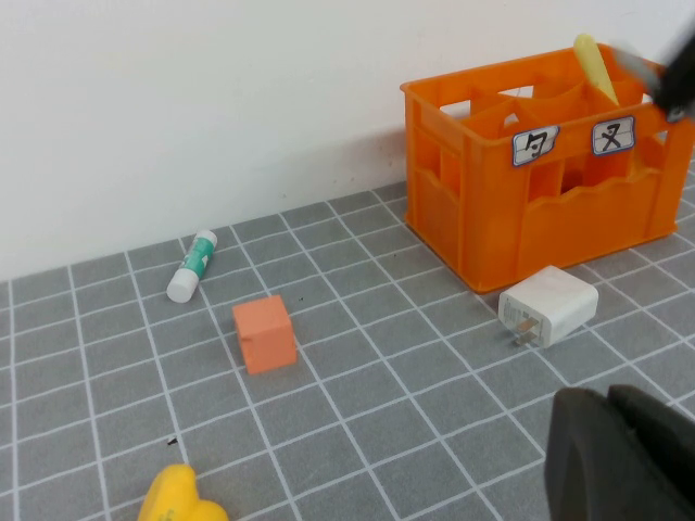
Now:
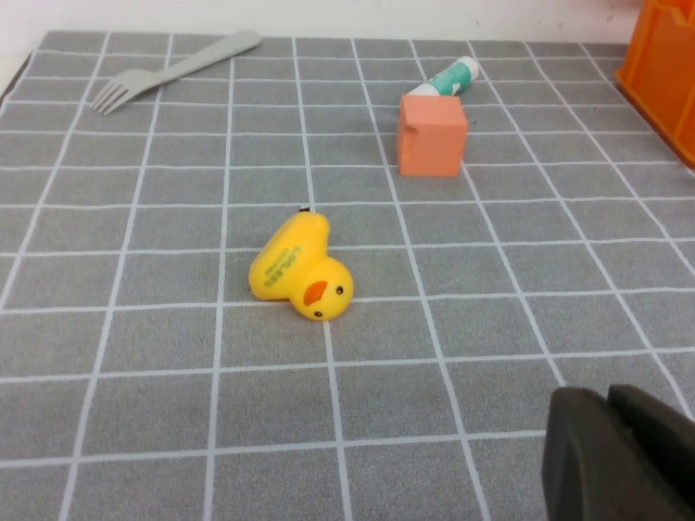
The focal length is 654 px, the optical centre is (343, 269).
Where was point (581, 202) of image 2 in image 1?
[400, 356]
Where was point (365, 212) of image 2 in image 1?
[226, 425]
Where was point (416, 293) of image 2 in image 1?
[284, 497]
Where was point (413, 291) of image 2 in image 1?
[281, 496]
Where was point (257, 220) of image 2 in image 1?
[132, 467]
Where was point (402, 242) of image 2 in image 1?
[263, 447]
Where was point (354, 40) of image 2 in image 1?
[182, 239]
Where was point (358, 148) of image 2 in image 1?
[207, 357]
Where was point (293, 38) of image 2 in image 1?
[126, 252]
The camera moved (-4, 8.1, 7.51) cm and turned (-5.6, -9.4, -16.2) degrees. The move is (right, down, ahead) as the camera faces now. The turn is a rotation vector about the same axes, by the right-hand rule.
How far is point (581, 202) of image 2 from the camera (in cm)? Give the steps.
Same point in image 1: (400, 356)
Lens distortion: small
Without the rotation = (400, 356) rotated by (5.6, 9.4, 16.2) degrees = (490, 322)
Disparity in y = 322 - 202 = 120 px
Pixels from centre = 322 - 269 = 53 px
Depth = (focal length * move down - pixels from centre * move ahead) / disparity = (654 * 8.1 - 53 * 7.51) / 120 = (5297.4 - 398.03) / 120 = 4899.37 / 120 = 40.8 cm
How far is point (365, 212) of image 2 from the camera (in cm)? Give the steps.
Same point in image 1: (226, 425)
Lens distortion: small
Without the rotation = (226, 425) rotated by (5.6, 9.4, 16.2) degrees = (306, 335)
Disparity in y = 335 - 212 = 123 px
Pixels from centre = 335 - 269 = 66 px
Depth = (focal length * move down - pixels from centre * move ahead) / disparity = (654 * 8.1 - 66 * 7.51) / 123 = (5297.4 - 495.66) / 123 = 4801.74 / 123 = 39.0 cm
